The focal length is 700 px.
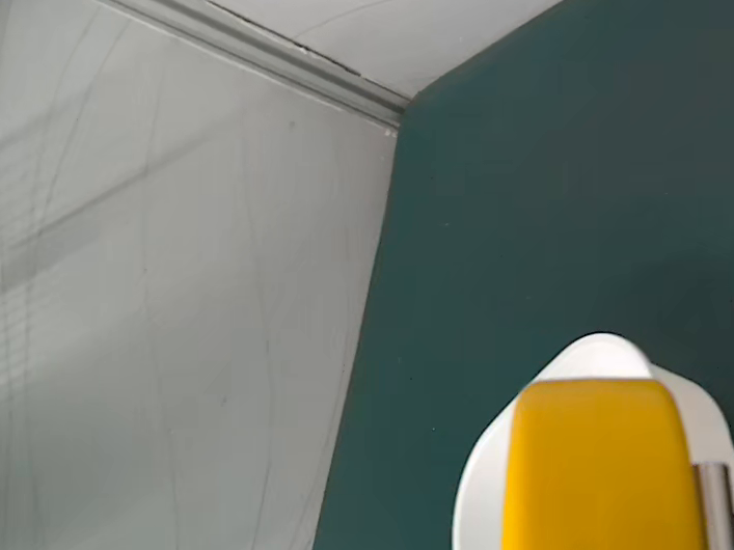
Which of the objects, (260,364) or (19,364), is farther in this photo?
(260,364)

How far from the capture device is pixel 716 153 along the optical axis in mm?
355

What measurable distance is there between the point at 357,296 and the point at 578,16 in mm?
367

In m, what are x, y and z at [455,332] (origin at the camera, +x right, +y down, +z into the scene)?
(0.076, 0.043, 0.570)

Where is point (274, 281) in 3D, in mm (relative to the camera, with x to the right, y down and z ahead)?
(-80, 7, 756)

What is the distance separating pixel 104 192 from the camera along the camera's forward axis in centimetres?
72.0

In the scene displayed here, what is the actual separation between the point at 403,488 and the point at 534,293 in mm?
196

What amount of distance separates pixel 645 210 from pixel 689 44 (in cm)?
10.2

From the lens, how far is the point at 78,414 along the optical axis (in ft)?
2.29

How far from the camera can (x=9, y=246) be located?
2.284ft

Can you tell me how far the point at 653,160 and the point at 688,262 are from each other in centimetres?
7.8

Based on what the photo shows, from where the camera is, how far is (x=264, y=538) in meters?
0.73

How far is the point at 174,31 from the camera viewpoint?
744 mm

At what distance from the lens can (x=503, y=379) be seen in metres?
0.49

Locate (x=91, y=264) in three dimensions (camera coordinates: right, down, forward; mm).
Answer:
(-224, -7, 713)

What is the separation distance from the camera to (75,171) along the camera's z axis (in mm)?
715

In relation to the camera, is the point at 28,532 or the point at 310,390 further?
the point at 310,390

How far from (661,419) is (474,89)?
24.33 inches

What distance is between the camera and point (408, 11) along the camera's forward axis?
65.4 centimetres

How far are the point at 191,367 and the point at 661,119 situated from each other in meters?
0.49
